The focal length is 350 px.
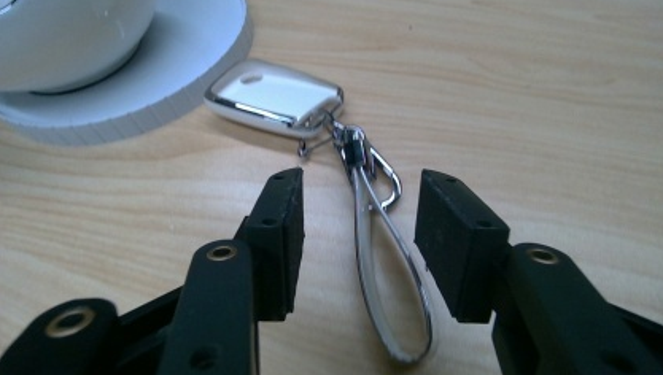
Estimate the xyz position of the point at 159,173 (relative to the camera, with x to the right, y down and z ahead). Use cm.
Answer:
(-8.7, -0.7, 17.5)

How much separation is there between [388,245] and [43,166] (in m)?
0.18

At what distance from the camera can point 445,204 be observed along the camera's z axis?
8.5 cm

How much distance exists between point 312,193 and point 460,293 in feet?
0.31

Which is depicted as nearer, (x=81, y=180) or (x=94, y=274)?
(x=94, y=274)

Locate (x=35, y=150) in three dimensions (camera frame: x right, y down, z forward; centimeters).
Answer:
(-16.3, -2.1, 19.0)

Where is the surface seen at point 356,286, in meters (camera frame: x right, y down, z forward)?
(0.010, 0.039, 0.137)

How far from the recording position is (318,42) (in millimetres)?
224

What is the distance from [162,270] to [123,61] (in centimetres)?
12.9

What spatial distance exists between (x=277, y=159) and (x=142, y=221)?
69mm

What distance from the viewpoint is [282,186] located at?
95 mm

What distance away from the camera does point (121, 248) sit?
6.06 inches

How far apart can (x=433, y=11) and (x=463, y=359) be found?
21.4 cm

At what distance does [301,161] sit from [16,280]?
13.4 cm

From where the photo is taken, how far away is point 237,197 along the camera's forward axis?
164 millimetres

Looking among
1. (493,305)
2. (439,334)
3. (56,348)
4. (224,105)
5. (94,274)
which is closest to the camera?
(56,348)

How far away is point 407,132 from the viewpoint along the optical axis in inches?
7.00

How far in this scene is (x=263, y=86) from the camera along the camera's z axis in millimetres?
179

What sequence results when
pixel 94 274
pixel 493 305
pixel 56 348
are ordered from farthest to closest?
pixel 94 274, pixel 493 305, pixel 56 348

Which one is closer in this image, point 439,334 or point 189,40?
point 439,334

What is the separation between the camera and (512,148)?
0.17 meters

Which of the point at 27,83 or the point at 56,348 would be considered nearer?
the point at 56,348

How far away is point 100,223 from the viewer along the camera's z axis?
0.16 m
